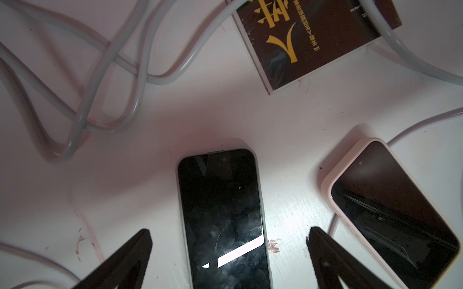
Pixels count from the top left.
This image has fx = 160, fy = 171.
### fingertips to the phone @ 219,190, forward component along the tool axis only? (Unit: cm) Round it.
around 5 centimetres

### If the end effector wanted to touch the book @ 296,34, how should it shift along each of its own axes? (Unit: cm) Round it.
6 centimetres right, 10 centimetres up, 11 centimetres forward

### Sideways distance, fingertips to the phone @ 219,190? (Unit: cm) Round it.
1 centimetre left

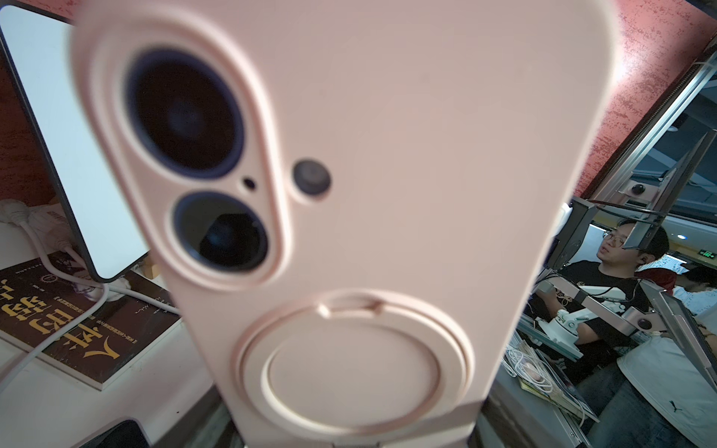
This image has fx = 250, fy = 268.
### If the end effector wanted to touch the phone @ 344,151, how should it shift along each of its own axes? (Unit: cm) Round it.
0 centimetres left, 8 centimetres up, 2 centimetres back

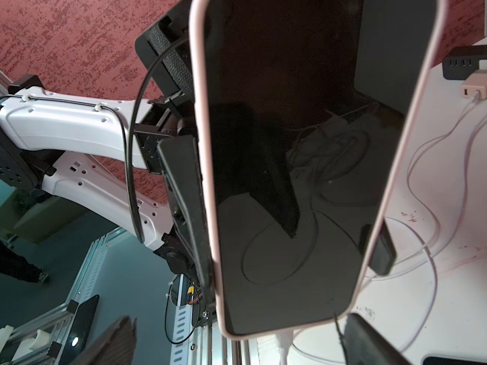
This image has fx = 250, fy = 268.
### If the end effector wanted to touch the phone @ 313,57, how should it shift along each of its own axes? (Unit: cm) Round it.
2 centimetres right, 9 centimetres up, 2 centimetres forward

